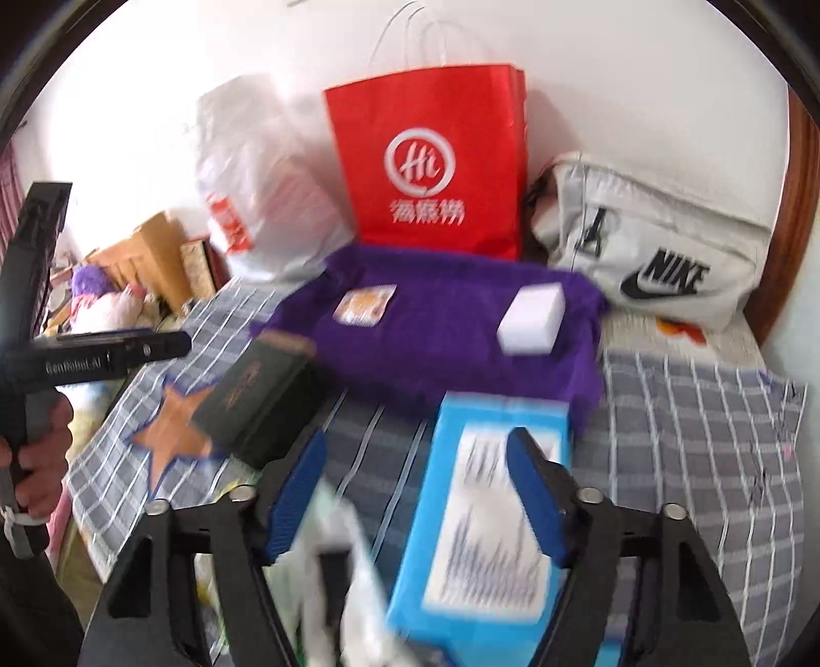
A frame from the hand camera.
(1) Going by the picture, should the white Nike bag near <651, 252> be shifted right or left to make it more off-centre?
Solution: right
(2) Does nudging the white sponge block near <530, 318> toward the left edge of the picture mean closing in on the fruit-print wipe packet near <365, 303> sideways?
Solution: yes
